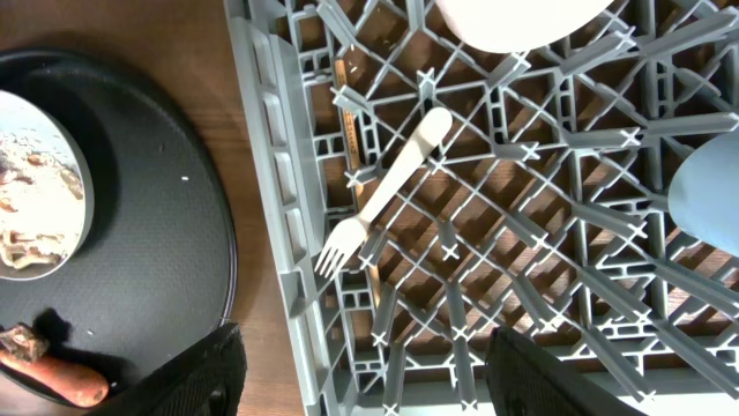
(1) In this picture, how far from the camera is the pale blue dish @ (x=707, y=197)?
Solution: 8.8 in.
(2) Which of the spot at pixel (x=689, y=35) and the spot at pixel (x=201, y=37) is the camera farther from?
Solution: The spot at pixel (x=201, y=37).
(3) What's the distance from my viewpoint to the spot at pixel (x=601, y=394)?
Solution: 2.4 in.
